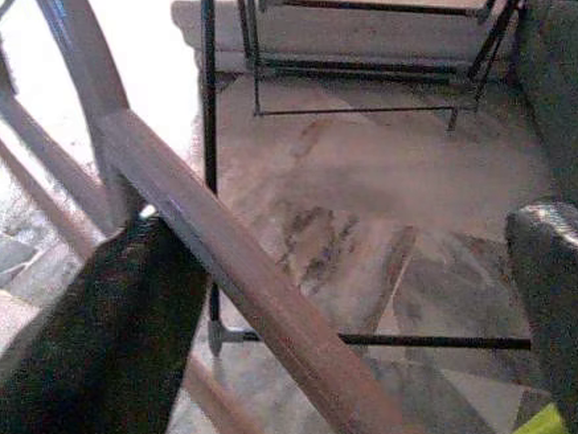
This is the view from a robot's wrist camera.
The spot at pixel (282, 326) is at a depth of 80 millimetres.
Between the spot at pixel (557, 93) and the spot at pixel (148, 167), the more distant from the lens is the spot at pixel (557, 93).
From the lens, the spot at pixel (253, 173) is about 1080 millimetres away.
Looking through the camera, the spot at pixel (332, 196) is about 1039 millimetres away.
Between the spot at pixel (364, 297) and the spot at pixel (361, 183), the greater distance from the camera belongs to the spot at pixel (361, 183).
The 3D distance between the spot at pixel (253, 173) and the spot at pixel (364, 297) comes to 351 millimetres.
